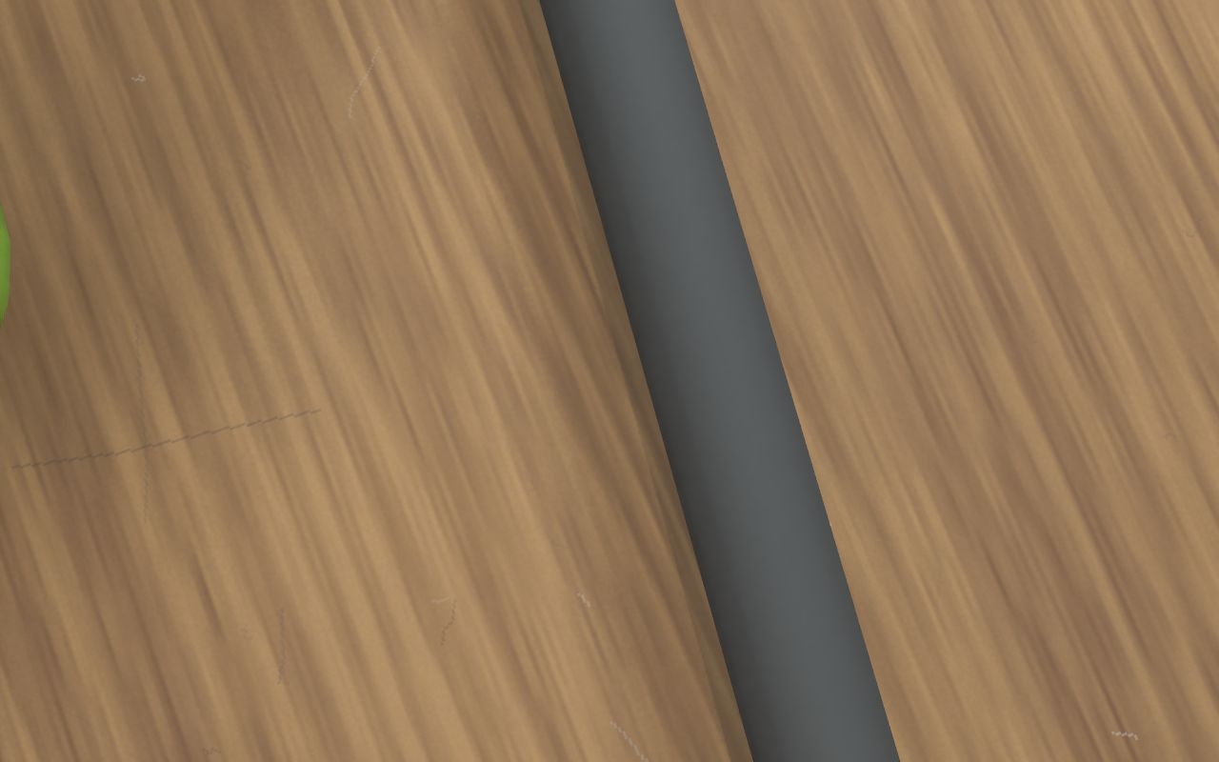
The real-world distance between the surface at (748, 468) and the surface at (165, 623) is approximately 111 millimetres.
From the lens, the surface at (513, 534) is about 467 millimetres away.
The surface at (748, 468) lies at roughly 445 millimetres from the camera.
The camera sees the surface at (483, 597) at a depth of 464 millimetres.
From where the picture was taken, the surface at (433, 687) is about 459 millimetres away.
